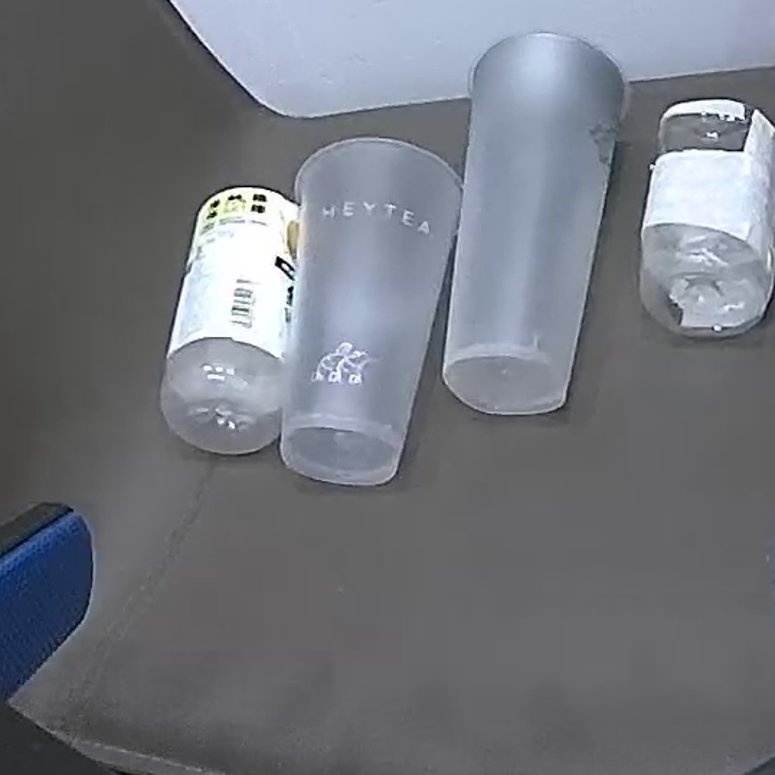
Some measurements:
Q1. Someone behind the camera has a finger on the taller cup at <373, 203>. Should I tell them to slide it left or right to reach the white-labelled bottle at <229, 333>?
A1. left

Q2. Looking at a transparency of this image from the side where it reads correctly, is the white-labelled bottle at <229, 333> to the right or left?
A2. left

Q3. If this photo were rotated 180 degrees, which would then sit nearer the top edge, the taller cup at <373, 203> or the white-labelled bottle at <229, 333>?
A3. the white-labelled bottle

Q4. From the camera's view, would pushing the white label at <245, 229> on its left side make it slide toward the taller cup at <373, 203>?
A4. yes

